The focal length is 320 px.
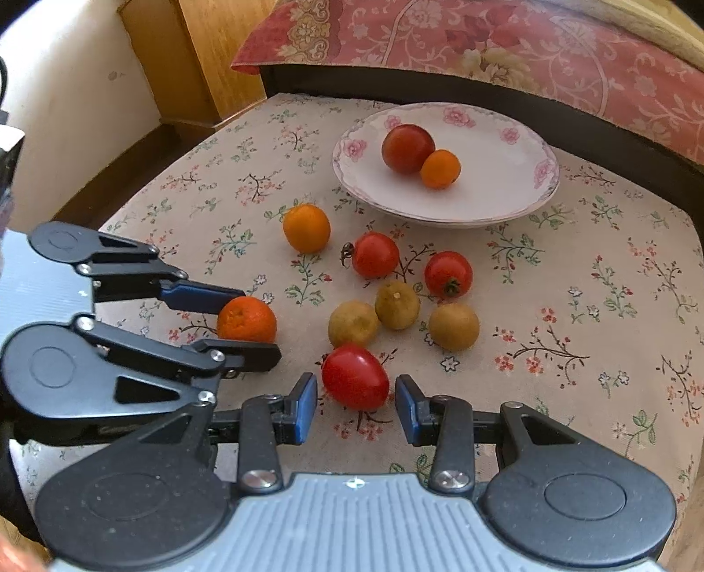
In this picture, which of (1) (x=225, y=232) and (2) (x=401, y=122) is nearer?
(1) (x=225, y=232)

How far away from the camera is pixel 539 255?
0.652 feet

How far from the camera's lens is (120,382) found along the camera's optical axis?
3.68 inches

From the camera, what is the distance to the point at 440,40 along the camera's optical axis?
255mm

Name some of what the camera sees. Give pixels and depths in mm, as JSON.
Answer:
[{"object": "red tomato", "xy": [355, 376], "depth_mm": 140}, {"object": "white floral plate", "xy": [519, 194], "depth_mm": 214}, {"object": "wooden cabinet", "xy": [211, 57], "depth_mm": 583}, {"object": "mandarin", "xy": [247, 319], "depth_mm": 171}]

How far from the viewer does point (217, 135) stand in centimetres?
37.2

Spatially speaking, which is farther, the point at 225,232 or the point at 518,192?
the point at 225,232

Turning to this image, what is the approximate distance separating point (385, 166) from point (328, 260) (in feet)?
0.344

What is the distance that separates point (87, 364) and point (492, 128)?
1.112ft

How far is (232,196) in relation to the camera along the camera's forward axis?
286 millimetres

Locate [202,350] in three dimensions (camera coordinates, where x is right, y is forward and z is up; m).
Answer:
(-0.069, 0.138, -0.021)

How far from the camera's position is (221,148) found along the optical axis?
0.348 m

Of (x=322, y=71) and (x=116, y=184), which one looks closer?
(x=322, y=71)

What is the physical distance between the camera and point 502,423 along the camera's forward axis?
0.270 ft

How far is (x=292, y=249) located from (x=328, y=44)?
316 millimetres

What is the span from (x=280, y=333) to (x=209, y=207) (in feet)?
0.548

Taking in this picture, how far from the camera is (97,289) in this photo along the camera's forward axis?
5.01 inches

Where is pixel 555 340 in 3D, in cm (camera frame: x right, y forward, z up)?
(11.7, 16.5, -2.1)
